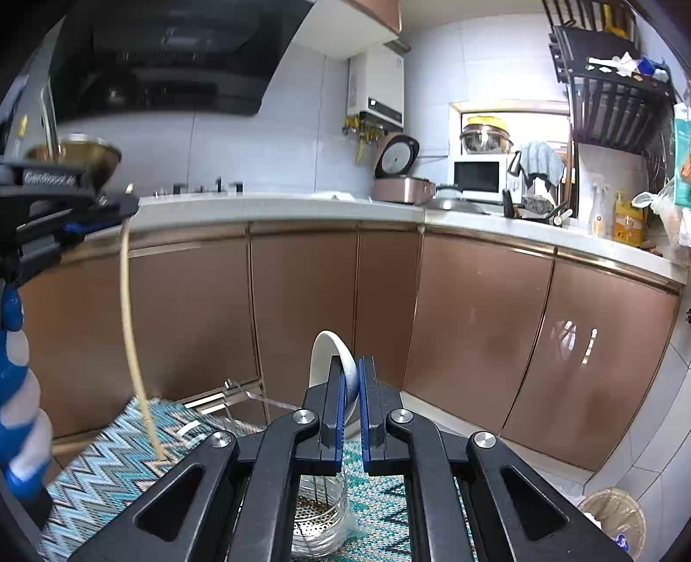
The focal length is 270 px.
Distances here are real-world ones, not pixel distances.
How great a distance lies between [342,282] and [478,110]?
134.6cm

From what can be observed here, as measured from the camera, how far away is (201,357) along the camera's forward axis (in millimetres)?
447

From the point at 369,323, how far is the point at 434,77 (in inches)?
59.29

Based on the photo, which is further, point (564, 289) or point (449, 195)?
point (449, 195)

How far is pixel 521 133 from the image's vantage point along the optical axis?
40.53 inches

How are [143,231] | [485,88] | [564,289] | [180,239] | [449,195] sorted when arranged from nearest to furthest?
[143,231], [180,239], [564,289], [449,195], [485,88]

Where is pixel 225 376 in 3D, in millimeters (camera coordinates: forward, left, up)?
(490, 249, -193)

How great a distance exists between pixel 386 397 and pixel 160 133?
107.6 cm

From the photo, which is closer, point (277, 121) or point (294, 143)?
point (277, 121)

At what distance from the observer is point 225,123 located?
2.782 ft

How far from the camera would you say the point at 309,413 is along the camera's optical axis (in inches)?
3.04

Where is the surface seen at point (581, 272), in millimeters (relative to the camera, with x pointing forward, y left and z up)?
(512, -633, 35)

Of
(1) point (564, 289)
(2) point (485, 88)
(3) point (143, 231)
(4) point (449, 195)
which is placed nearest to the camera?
(3) point (143, 231)

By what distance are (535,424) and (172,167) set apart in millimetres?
1536

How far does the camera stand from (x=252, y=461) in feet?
0.191

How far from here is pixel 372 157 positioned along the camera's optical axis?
55.19 inches

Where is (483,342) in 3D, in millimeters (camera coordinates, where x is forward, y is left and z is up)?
(759, -441, -193)

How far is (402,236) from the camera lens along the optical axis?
2.645ft

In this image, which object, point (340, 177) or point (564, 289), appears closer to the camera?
point (564, 289)

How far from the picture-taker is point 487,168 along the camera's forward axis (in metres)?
1.115

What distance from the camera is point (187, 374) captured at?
428 millimetres

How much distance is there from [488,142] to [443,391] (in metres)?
1.196

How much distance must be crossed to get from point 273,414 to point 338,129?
4.203 feet
